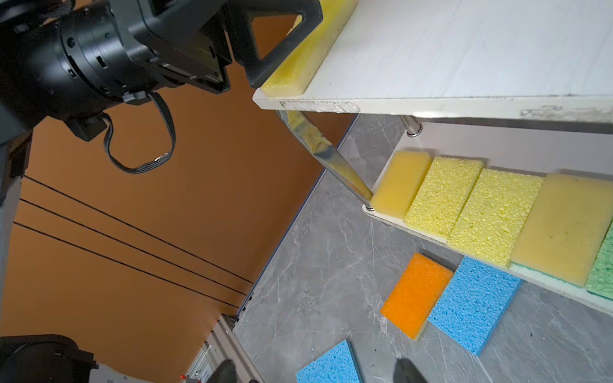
Along the viewing direction, how far away is the spot at (581, 107) in m? Roughly is fine. Use a full sentence.
Answer:
Along the camera's viewing axis, the spot at (581, 107) is 0.12 metres out.
So which is further, the spot at (306, 84) or the spot at (46, 253)? Use a full sentence.
Answer:
Given the spot at (306, 84) and the spot at (46, 253), the farther one from the lens is the spot at (46, 253).
At what distance from the camera does the spot at (315, 352) appear in m? Roughly is fine. Use a full sentence.
Answer:
In this image, the depth of the spot at (315, 352) is roughly 0.53 metres.
Depth estimate for the spot at (50, 366), please. Measure in m. Roughly is fine. Use a full sentence.
Answer:
Looking through the camera, the spot at (50, 366) is about 0.29 metres away.
am i right that the spot at (44, 231) is further from camera than the spot at (145, 232)
Answer:
No.
